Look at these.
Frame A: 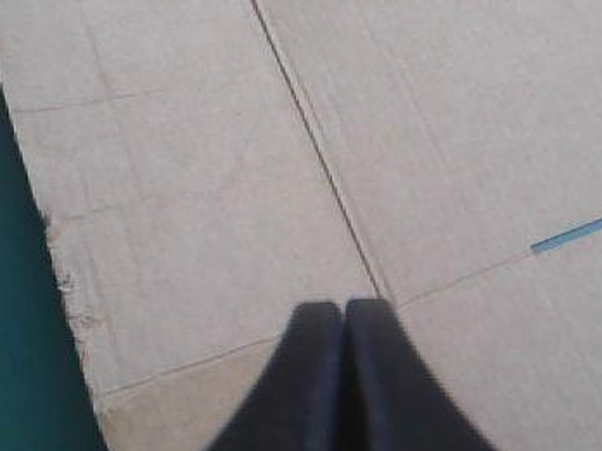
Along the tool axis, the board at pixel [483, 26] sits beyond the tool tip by 230 mm.
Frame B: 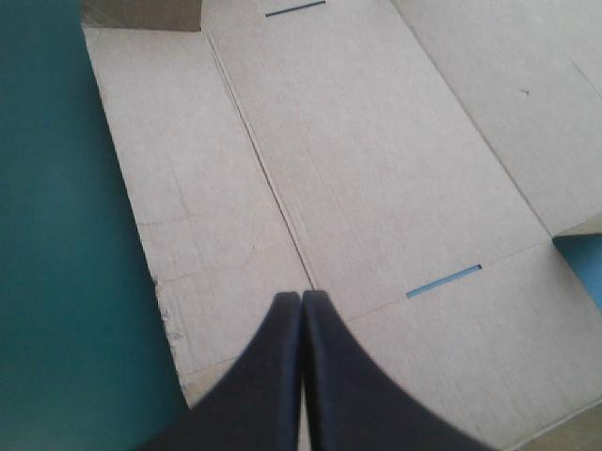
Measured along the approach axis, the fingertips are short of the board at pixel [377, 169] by 240 mm.
